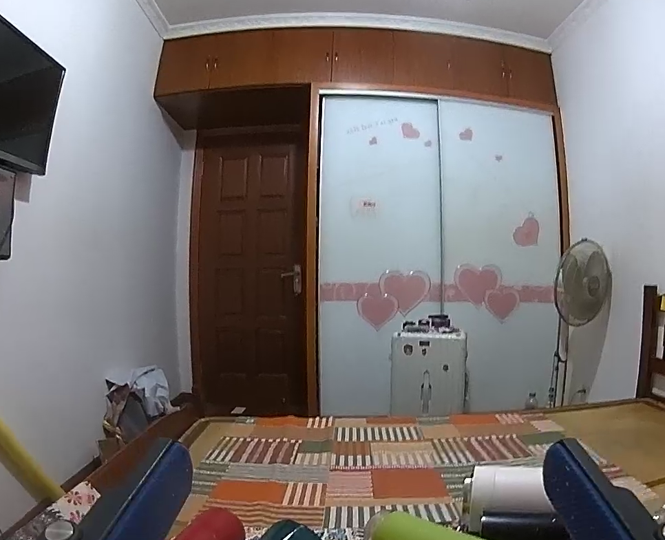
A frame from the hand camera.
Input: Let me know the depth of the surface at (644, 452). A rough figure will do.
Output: 93cm
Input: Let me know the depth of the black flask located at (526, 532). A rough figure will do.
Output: 33cm
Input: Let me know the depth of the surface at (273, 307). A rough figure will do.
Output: 295cm
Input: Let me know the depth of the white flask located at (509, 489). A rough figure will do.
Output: 39cm
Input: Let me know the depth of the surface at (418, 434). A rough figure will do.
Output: 130cm
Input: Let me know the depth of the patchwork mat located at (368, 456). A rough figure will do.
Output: 113cm
